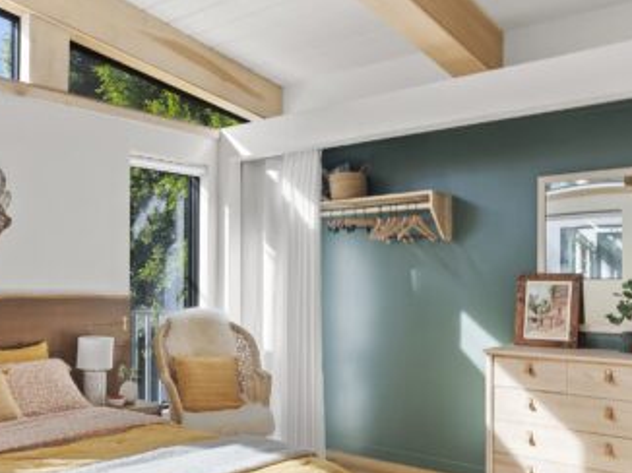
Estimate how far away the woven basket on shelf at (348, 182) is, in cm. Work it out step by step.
Opposite edges: (325, 182), (367, 182)
Physical span ≈ 28.7 cm
Span in pixels = 367 − 325 = 42 px
Focal length ≈ 720 px
Depth = focal length × physical span / span in pixels = 720 × 28.7 / 42 = 492.0 cm
